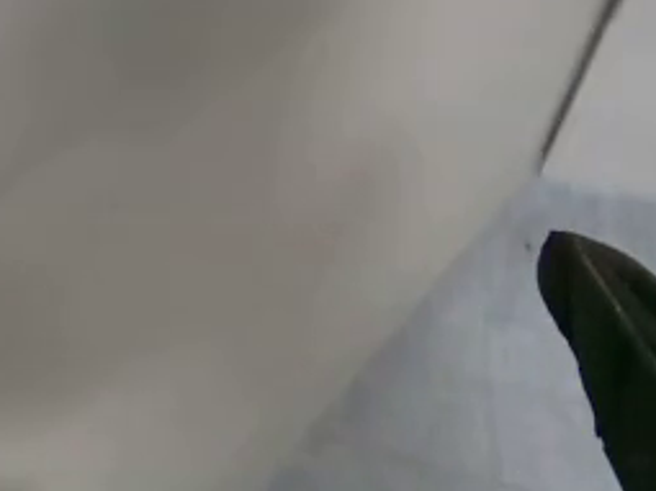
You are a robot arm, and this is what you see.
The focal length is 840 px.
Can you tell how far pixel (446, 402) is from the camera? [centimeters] 74.0
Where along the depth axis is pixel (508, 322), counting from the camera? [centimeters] 75.7
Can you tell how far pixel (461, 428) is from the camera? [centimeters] 73.4
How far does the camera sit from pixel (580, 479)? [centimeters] 72.0
